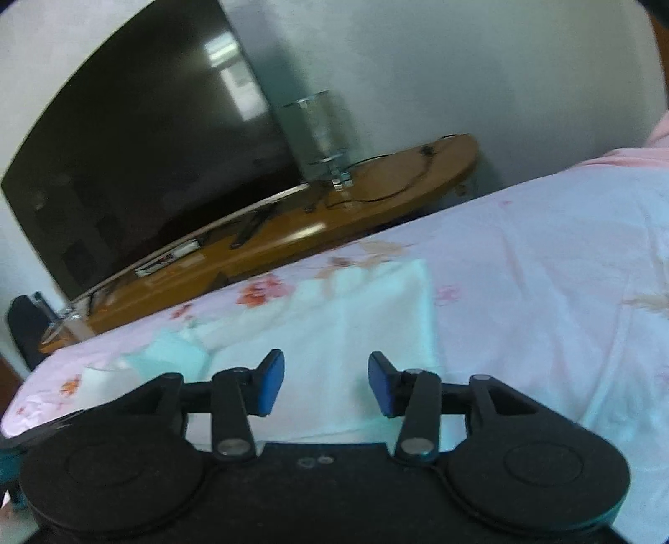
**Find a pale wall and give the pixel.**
<481, 71>

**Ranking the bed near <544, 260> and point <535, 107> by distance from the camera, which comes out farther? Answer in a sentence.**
The more distant is point <535, 107>.

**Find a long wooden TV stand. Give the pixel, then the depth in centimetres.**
<293, 234>, 70.6 centimeters

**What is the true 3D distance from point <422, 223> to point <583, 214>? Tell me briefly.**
roughly 19.7 centimeters

